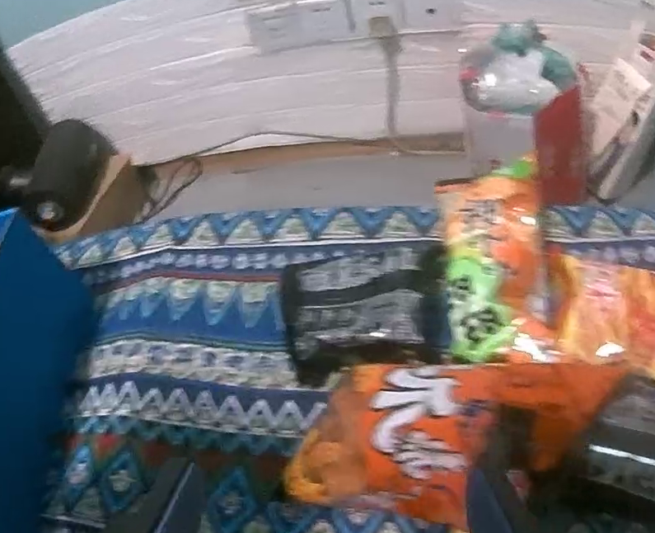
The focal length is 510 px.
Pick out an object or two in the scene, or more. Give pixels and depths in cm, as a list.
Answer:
- green-orange bag (478,271): 26.5 cm
- black packet (354,304): 29.3 cm
- orange bag (404,436): 19.2 cm

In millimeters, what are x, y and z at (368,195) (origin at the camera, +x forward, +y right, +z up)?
(919, 74, 130)

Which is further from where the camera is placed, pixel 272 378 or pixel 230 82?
pixel 230 82

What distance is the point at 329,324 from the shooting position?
0.288 m

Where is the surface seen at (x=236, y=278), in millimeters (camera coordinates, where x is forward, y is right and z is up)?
(356, -64, -8)

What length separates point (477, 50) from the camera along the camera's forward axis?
0.696 meters

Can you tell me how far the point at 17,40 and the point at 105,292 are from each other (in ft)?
2.564

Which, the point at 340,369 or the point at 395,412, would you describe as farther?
the point at 340,369

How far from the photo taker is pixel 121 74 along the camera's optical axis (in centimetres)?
88.7

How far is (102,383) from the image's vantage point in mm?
319

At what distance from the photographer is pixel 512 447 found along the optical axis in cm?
16.2

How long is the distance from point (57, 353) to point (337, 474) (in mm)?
227

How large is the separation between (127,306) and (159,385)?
0.076 meters

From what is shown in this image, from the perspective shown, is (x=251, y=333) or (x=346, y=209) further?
(x=346, y=209)

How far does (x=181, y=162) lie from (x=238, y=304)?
807 mm

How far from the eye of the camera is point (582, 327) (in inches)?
10.29

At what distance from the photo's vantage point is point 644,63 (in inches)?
25.48

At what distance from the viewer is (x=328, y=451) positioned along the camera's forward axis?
0.242m
